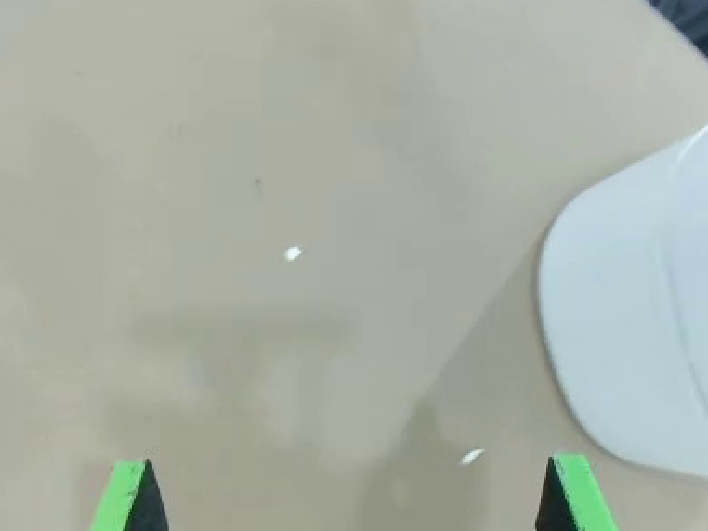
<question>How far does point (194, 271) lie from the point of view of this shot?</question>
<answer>Roughly 9.9 inches from the viewpoint.</answer>
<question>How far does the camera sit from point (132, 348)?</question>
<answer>Point (132, 348) sits about 9.5 inches away.</answer>
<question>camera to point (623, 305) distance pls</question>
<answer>Its depth is about 8.4 inches.</answer>
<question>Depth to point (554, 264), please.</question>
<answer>Estimated at 10.4 inches.</answer>
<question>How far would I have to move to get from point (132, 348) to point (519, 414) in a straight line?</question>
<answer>Just about 6.1 inches.</answer>
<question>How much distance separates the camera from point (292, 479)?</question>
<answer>It's about 9.7 inches away.</answer>
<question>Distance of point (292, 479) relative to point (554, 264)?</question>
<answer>5.3 inches or so.</answer>
